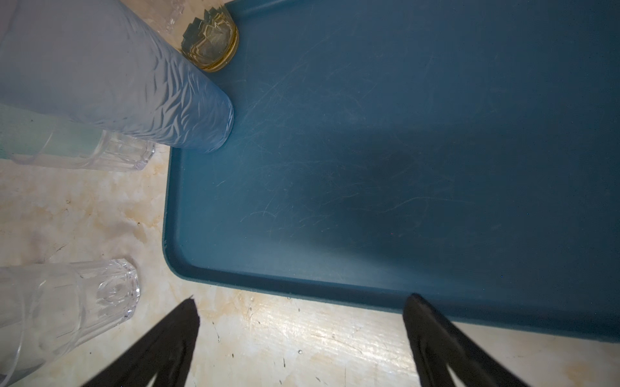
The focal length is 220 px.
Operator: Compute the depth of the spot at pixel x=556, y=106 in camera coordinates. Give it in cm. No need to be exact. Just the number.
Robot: 14
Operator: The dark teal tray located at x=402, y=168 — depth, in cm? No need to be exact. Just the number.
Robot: 16
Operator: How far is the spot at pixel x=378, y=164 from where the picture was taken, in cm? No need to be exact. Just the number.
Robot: 17
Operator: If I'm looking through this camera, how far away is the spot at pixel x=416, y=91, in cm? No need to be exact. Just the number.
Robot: 17
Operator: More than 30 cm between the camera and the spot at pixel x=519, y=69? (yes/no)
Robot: No
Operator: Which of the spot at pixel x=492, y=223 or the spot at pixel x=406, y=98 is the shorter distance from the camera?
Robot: spot at pixel x=492, y=223
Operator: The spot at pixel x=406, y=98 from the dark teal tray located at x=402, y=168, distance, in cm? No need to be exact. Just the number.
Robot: 5
